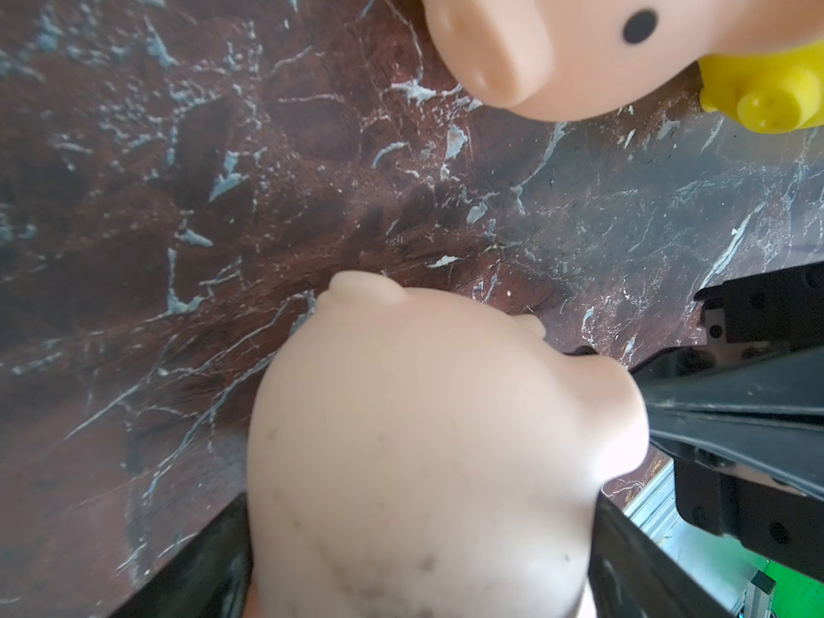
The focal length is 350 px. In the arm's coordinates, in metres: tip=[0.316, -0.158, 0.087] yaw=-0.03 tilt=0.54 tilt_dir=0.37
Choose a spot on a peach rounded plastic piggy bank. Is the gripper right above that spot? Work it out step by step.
Peach rounded plastic piggy bank: at (440, 443)
Spot straight below the gripper: (416, 504)
Offset right in the image ≈ -0.004 m
Offset up in the image ≈ 0.030 m
Image right, in the arm's axes = (cos(yaw), sin(yaw)) = (cos(-0.03), sin(-0.03)) = (1.000, -0.030)
Image up, in the arm's axes = (-sin(yaw), cos(yaw)) = (0.030, 1.000)
Move = offset right * image right + offset up * image up = -0.004 * (1.000, -0.030) + 0.030 * (0.030, 1.000) = (-0.003, 0.030) m
Goal = tip + move = (0.316, -0.158) + (-0.003, 0.030) = (0.313, -0.128) m
Distance to move = sqrt((-0.003)^2 + 0.030^2) = 0.030 m
Lined up (within 0.02 m)? 0.030 >= 0.02, so no
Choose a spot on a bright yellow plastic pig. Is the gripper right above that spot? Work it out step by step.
Bright yellow plastic pig: at (807, 86)
Spot straight below the gripper: (416, 504)
Offset right in the image ≈ 0.217 m
Offset up in the image ≈ 0.127 m
Image right, in the arm's axes = (cos(yaw), sin(yaw)) = (cos(-0.03), sin(-0.03)) = (1.000, -0.030)
Image up, in the arm's axes = (-sin(yaw), cos(yaw)) = (0.030, 1.000)
Move = offset right * image right + offset up * image up = 0.217 * (1.000, -0.030) + 0.127 * (0.030, 1.000) = (0.221, 0.120) m
Goal = tip + move = (0.316, -0.158) + (0.221, 0.120) = (0.537, -0.038) m
Distance to move = sqrt(0.221^2 + 0.120^2) = 0.251 m
Lined up (within 0.02 m)? 0.251 >= 0.02, so no
